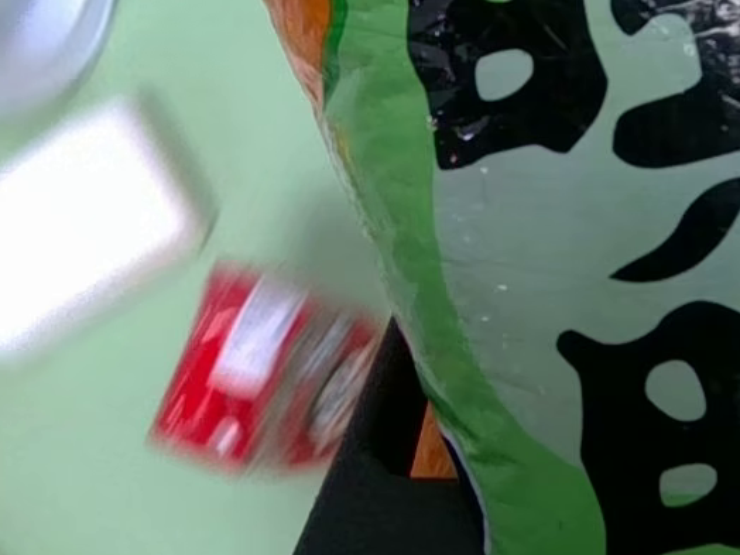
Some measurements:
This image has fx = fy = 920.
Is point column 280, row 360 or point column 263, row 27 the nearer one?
Looking at point column 280, row 360 and point column 263, row 27, what sits nearer the lens is point column 280, row 360.
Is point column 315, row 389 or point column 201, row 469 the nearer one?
Looking at point column 315, row 389 and point column 201, row 469, what sits nearer the lens is point column 315, row 389.
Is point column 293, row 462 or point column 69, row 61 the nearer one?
Looking at point column 293, row 462 and point column 69, row 61, what sits nearer the lens is point column 293, row 462.
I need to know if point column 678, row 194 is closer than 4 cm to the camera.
Nope.
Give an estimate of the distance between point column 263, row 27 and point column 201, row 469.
Between point column 263, row 27 and point column 201, row 469, the distance is 16.5 cm.
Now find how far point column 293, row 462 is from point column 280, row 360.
The 3D distance between point column 280, row 360 and point column 293, row 462 comes to 4.5 cm.
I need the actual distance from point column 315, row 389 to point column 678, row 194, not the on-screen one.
As the crow flies, point column 315, row 389 to point column 678, row 194 is 21.3 cm.
